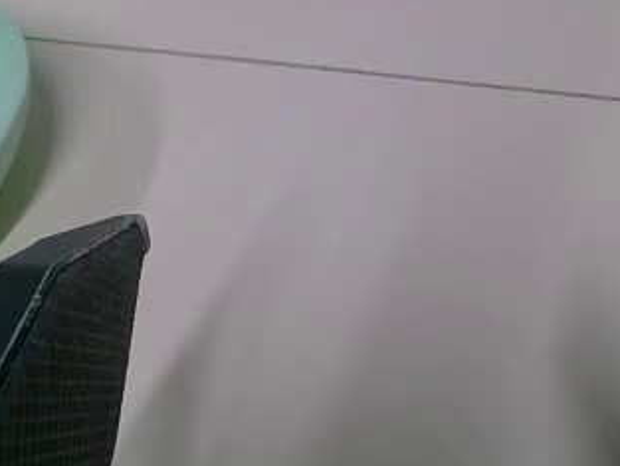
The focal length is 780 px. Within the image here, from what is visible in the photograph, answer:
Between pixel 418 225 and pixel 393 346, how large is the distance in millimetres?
40

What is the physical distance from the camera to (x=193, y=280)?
19.5cm

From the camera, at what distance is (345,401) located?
166mm

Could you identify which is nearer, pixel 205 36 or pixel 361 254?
pixel 361 254

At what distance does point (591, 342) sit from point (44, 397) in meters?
0.130

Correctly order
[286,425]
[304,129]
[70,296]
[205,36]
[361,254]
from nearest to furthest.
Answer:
[70,296] < [286,425] < [361,254] < [304,129] < [205,36]

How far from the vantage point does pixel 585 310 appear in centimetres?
17.6

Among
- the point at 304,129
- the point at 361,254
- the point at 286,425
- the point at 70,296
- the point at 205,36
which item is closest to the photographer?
the point at 70,296

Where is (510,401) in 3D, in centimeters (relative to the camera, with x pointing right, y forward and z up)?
(4.1, 16.1, -3.4)

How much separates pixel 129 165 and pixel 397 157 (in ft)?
0.260

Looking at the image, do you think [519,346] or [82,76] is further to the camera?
[82,76]

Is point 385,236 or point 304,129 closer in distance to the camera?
point 385,236

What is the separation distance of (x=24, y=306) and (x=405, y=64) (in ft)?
0.689

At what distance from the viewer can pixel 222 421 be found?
16.4 centimetres

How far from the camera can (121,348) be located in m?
0.094

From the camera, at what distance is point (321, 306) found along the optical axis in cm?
18.5

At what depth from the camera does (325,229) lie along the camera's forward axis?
205mm

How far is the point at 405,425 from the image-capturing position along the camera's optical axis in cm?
16.0

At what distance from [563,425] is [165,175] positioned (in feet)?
0.423

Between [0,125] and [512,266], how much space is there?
14.0 cm

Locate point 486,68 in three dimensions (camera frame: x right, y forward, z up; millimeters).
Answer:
(58, 256, 54)

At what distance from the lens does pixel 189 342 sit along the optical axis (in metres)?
0.180

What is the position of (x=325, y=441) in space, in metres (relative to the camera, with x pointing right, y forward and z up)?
(0.003, 0.159, -0.042)
